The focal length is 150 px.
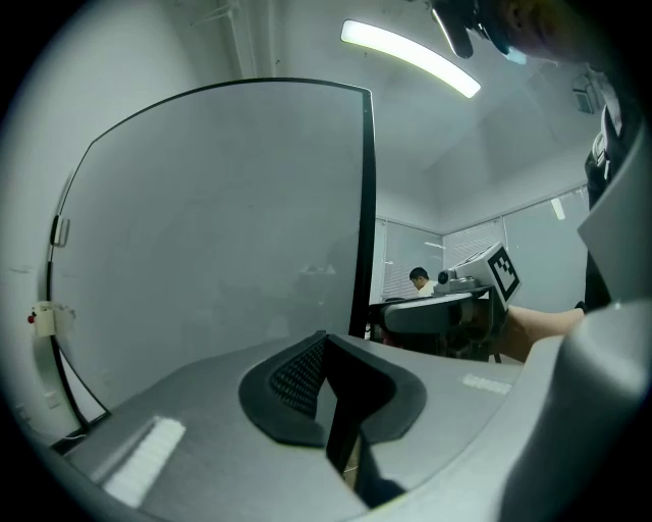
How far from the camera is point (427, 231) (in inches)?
99.74

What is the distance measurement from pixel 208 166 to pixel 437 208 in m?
3.554

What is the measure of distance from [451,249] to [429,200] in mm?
1048

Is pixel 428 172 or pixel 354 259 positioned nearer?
pixel 354 259

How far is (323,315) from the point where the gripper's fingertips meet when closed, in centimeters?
6.4

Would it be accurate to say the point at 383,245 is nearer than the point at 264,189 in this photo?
No

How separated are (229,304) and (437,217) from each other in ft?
11.425

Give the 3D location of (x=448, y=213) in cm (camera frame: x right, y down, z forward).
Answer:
(233.1, -87.3, 241.9)

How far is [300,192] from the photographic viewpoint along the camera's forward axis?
0.187 metres

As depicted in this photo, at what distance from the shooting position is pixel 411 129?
5.914 feet

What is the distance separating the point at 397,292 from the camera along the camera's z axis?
2.339 metres

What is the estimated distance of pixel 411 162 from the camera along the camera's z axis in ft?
8.106

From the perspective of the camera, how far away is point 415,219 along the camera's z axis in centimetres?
250.8

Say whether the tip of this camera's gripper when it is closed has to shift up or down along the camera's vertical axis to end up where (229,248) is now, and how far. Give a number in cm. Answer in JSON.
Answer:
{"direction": "up", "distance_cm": 6.7}

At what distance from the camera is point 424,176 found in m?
2.628

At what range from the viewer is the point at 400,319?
12.6 cm

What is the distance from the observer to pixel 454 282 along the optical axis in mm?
161

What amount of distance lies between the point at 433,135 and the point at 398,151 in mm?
672

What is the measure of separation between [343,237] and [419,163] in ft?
11.191

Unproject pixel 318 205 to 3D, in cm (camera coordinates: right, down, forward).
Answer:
(-1.0, -6.8, 18.8)

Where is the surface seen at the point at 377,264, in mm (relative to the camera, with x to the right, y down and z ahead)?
(791, 83, 2317)

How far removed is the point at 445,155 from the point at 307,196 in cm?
341.5

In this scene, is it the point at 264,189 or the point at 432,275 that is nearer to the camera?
the point at 264,189

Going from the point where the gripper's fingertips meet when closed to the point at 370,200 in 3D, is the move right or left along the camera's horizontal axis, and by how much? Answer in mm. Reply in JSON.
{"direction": "right", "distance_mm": 51}

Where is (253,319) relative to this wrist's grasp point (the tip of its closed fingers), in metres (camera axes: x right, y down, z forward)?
(-0.094, 0.017, 0.053)
